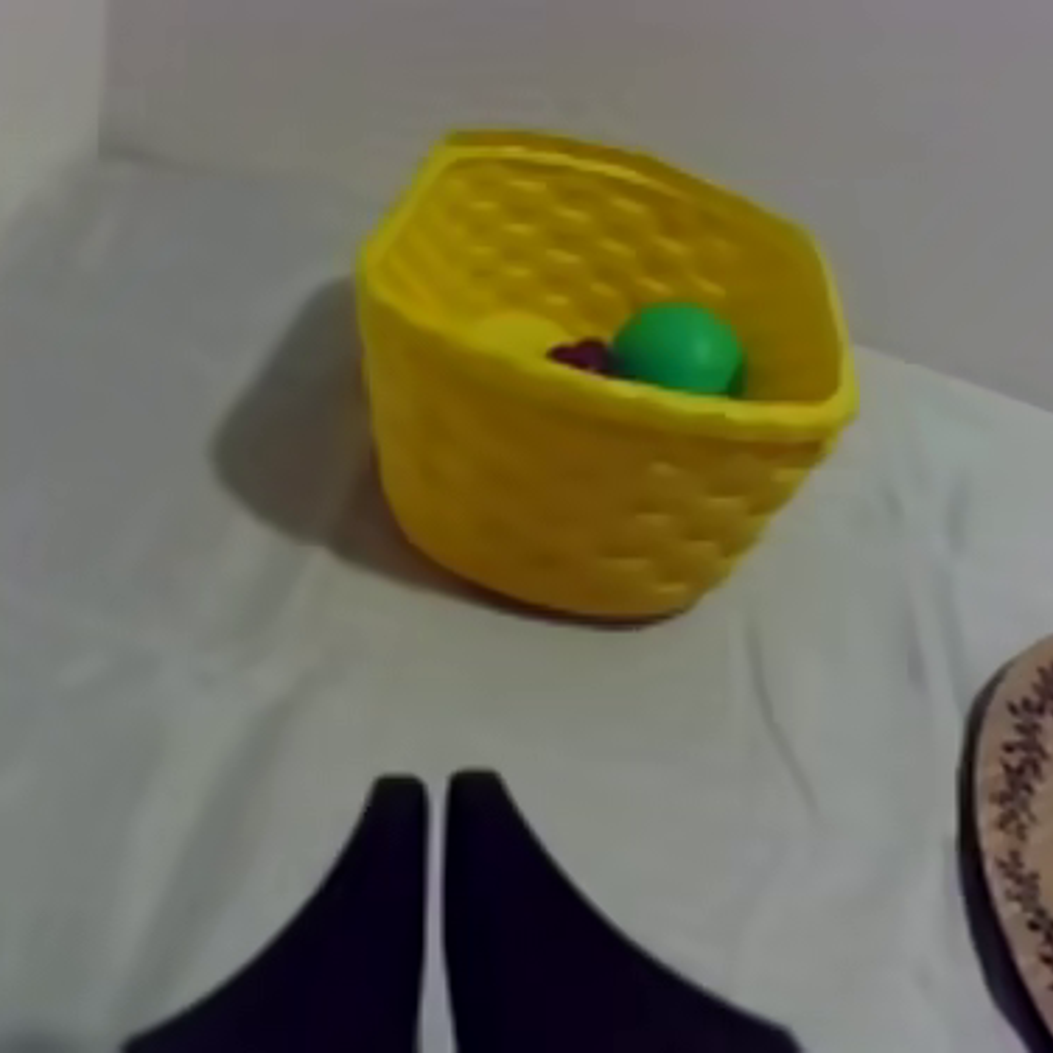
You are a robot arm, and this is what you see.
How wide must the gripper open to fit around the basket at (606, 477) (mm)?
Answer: 172
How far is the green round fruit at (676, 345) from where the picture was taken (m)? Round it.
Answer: 0.46
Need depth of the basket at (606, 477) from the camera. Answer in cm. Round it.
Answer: 36
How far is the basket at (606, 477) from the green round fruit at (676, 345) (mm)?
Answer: 132
